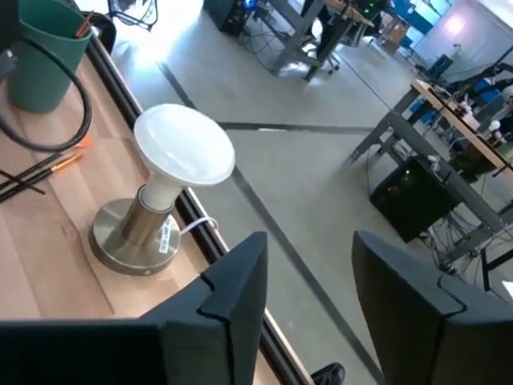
(1) After a vertical cut through the gripper's center, which piece, left or right, should I keep to hold on to the thin brush shaft located at <45, 172>?
Solution: Left
(2) Which edge of the image, right or left, is the gripper closer to than the thin brush shaft located at <45, 172> is?
Solution: Right
